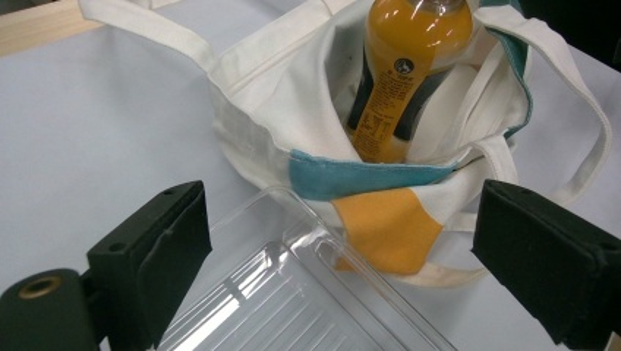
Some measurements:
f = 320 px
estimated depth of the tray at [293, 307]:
20.7 cm.
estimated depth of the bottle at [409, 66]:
17.3 cm.
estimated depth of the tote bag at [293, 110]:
21.1 cm.
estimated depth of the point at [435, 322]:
21.3 cm.
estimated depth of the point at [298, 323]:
20.2 cm.
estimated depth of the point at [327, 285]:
21.6 cm.
